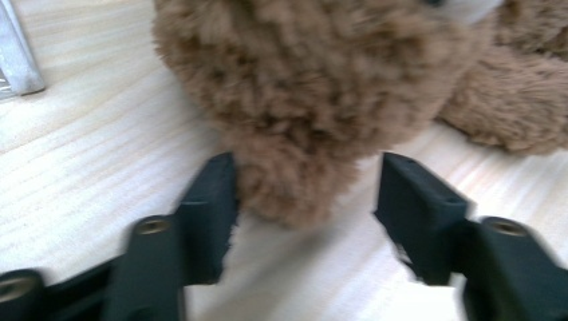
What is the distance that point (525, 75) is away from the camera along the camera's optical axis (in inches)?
6.11

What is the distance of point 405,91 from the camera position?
81mm

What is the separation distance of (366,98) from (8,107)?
148mm

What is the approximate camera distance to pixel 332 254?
12.3 cm

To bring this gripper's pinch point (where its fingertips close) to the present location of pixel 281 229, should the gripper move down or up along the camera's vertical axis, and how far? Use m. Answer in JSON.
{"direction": "down", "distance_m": 0.022}

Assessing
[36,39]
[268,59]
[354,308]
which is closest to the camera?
[268,59]

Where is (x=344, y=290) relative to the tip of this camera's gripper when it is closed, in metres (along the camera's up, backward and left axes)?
(-0.045, -0.003, -0.015)

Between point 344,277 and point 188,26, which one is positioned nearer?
point 188,26

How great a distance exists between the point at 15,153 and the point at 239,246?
97 mm

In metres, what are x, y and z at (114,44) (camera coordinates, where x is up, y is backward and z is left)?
(0.062, -0.153, 0.090)

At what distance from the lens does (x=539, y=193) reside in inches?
6.47

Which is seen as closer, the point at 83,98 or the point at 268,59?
the point at 268,59

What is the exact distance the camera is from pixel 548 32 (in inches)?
6.06

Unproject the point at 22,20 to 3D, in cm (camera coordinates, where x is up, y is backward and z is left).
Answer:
(7.2, -14.8, 13.4)

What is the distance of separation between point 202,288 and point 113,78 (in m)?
0.109

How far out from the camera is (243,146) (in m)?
0.097

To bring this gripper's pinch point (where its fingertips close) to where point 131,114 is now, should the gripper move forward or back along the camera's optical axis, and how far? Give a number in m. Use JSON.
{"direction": "forward", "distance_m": 0.022}

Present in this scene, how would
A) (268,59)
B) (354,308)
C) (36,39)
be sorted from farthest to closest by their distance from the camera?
(36,39)
(354,308)
(268,59)

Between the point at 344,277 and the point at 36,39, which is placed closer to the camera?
the point at 344,277

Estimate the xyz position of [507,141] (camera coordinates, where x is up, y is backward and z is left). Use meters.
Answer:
(0.011, -0.164, -0.126)

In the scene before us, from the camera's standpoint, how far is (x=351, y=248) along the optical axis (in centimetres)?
12.6

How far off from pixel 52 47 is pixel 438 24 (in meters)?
0.171

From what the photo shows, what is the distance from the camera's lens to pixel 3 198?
0.107m

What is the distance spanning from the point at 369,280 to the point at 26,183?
0.464 feet

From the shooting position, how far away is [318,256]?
0.399 ft

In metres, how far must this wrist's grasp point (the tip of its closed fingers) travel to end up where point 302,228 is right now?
0.024

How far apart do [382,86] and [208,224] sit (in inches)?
2.30
